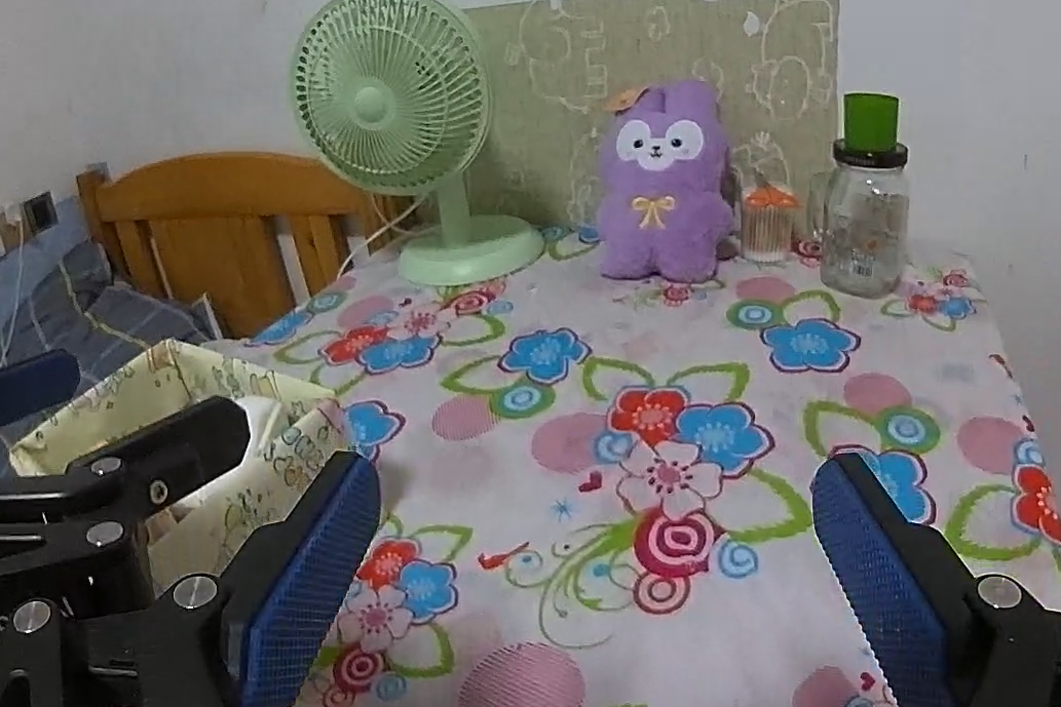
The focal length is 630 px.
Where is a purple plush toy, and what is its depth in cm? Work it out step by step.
Location: (660, 190)
Edges: (603, 181), (727, 181)
Apparent span = 727 − 603 = 124 px
True span ≈ 12.8 cm
Distance = focal length × true span ÷ apparent span = 630 × 12.8 ÷ 124 = 65.0 cm
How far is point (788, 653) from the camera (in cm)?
25.7
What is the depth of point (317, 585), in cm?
8.3
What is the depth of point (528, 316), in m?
0.59
